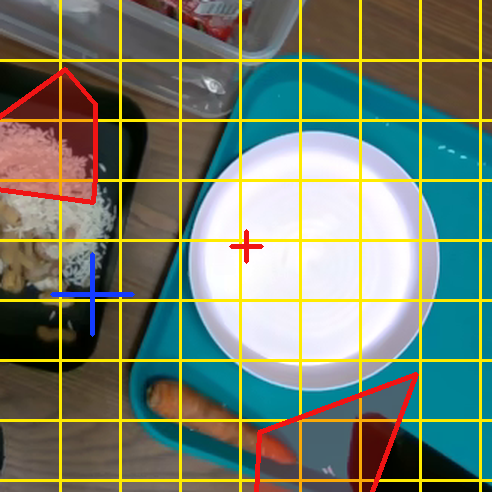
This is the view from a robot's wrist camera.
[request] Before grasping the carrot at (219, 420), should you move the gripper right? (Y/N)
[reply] Y
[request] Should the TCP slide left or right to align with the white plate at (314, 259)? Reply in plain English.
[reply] Relative to the end effector, the white plate at (314, 259) falls on the right.
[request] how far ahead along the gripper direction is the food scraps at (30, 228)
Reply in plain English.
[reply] In the pointing direction, the distance still to close between the jaws and the food scraps at (30, 228) is 0.242 m.
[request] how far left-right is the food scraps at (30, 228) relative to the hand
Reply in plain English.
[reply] Lining my fingers up with the food scraps at (30, 228) takes a sideways move of 0.102 m to the left.
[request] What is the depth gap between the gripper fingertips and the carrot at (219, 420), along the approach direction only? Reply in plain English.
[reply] For the fingertips to be even with the carrot at (219, 420), the arm must advance 0.188 m.
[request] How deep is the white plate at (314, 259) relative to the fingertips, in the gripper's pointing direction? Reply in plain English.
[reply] Ignoring sideways offset, the white plate at (314, 259) is ahead of the fingertips along the approach axis by 0.261 m.
